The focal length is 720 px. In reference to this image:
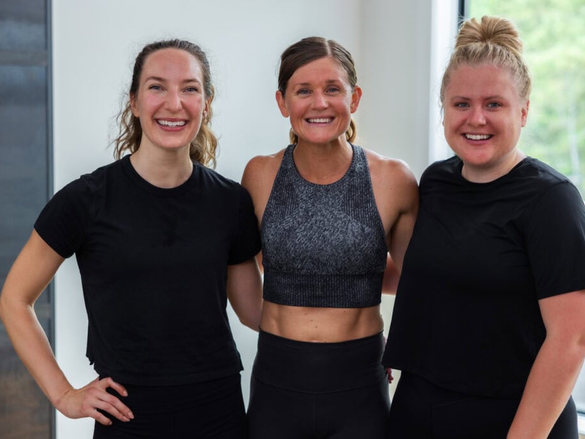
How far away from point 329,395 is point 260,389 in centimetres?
18

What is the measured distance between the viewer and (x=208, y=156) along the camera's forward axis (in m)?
1.89

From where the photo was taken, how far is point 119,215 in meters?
1.57

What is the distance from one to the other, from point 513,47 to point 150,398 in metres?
1.09

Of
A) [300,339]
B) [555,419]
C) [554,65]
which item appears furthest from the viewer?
[554,65]

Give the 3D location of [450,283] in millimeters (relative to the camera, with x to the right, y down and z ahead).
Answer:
(336, 135, 1536)

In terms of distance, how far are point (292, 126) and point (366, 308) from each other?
497 millimetres

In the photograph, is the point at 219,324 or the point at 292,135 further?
the point at 292,135

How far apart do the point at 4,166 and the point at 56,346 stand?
57 centimetres

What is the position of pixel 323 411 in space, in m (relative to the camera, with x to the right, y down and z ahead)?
(0.07, 0.46, 1.73)

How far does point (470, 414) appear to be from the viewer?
4.99ft

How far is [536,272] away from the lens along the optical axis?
1.42m

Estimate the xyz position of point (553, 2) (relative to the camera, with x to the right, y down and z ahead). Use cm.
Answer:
(99, -82, 273)

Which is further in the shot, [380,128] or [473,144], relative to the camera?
[380,128]

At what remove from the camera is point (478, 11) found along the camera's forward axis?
294 cm

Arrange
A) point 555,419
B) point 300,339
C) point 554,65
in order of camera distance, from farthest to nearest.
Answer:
point 554,65
point 300,339
point 555,419

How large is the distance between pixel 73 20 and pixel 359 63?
4.42 ft

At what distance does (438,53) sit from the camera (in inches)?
111

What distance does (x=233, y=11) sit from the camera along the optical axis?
8.60 feet

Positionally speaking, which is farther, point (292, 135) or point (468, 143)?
point (292, 135)

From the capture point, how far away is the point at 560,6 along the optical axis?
271 centimetres

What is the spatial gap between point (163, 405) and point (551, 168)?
3.20 ft

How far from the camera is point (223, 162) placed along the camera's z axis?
8.73ft
